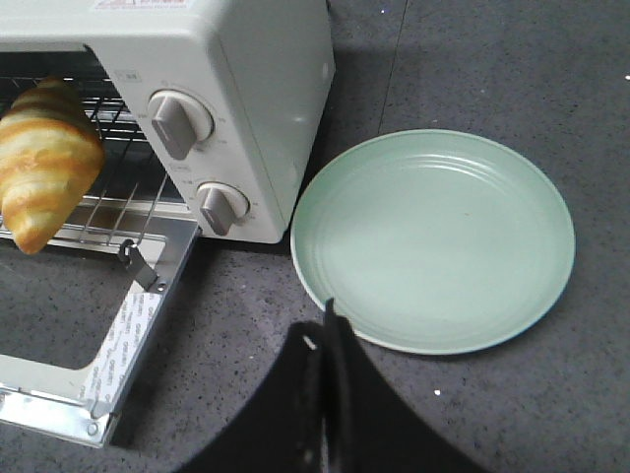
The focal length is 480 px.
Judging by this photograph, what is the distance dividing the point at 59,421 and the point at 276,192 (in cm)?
19.3

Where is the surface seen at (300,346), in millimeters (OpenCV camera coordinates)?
(-2, 24, 97)

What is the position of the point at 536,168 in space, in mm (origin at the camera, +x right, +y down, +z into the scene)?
(167, -42, 362)

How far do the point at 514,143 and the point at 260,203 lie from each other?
239mm

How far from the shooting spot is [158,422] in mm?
323

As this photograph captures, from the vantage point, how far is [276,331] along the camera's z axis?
0.35 metres

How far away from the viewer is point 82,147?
0.33 metres

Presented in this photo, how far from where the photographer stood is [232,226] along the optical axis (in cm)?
34.9

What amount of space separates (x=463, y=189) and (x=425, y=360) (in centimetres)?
14.4

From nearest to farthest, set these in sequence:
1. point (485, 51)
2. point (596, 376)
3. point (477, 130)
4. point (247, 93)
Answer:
point (247, 93), point (596, 376), point (477, 130), point (485, 51)

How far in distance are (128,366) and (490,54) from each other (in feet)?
1.44

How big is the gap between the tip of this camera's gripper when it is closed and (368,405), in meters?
0.04

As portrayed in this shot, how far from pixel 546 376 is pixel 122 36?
306 mm

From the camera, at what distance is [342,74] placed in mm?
514

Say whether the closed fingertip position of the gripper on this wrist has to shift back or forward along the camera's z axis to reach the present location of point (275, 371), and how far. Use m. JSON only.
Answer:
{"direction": "back", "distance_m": 0.028}

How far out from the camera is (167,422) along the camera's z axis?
32.2cm

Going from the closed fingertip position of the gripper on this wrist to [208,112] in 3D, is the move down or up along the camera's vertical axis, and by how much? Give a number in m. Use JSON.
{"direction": "up", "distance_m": 0.092}

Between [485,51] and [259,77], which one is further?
[485,51]

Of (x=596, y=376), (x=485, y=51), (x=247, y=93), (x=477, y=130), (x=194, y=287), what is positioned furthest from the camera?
(x=485, y=51)

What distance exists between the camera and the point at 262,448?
0.07 meters

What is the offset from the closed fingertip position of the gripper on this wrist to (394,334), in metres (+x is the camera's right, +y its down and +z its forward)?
(0.052, 0.041, 0.206)

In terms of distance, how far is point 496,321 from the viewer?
31.5 centimetres

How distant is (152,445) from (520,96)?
41.9 centimetres

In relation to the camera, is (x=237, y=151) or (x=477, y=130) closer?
(x=237, y=151)

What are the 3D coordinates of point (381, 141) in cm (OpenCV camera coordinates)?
(5.9, -7.0, 40.8)

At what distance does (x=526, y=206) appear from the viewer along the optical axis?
362 mm

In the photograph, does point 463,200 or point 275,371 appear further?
point 463,200
